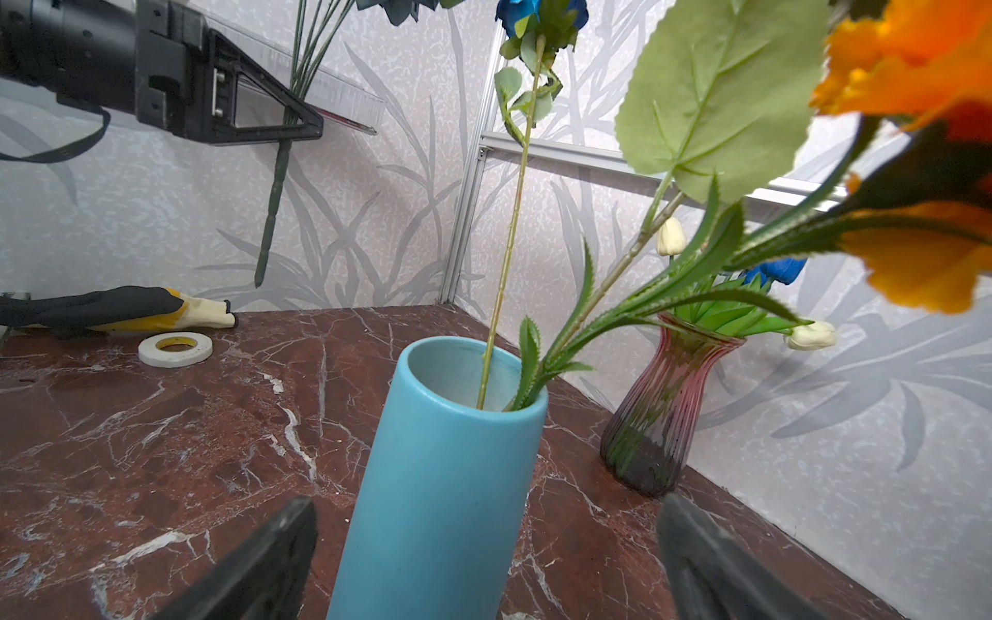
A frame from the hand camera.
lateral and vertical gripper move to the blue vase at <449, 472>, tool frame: 0.011m to the left / 0.024m down
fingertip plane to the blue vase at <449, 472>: 0.032m
